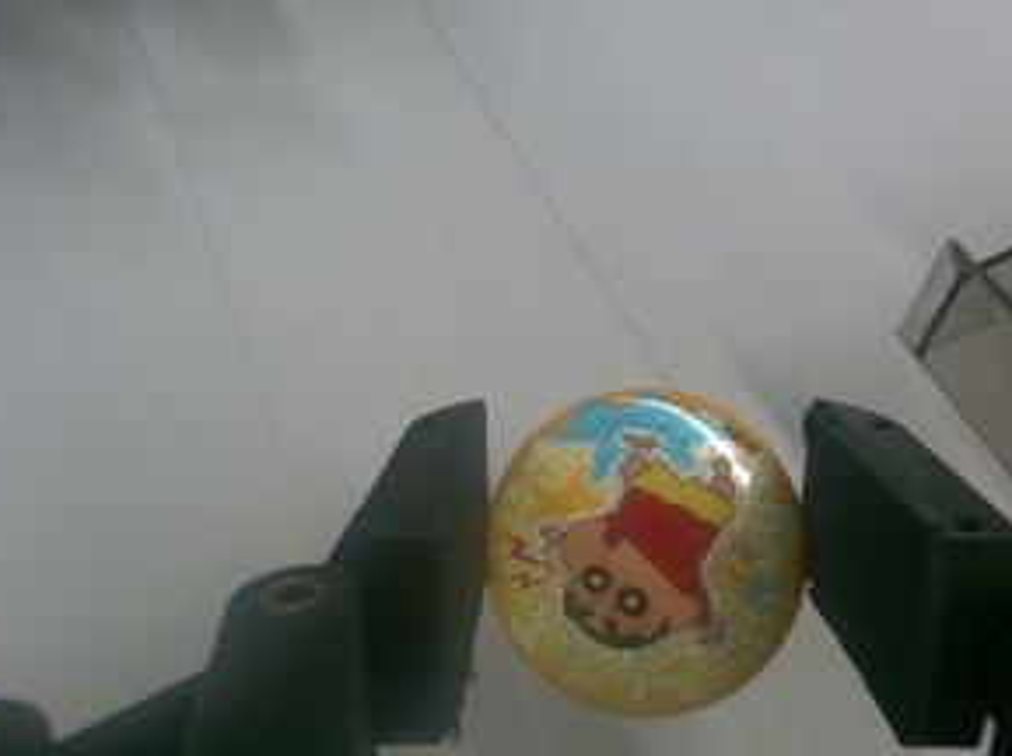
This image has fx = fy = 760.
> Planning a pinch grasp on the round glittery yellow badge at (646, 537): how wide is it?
Best guess: 3.5 centimetres.
